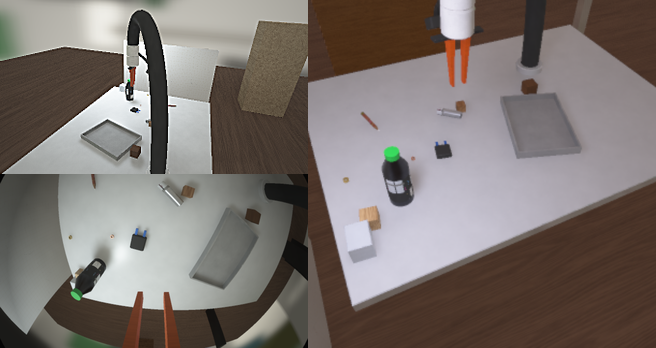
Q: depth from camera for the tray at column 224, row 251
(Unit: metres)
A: 0.288
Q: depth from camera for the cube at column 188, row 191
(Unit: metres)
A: 0.201
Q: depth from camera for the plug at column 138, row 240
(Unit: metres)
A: 0.273
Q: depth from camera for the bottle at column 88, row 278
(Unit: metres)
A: 0.241
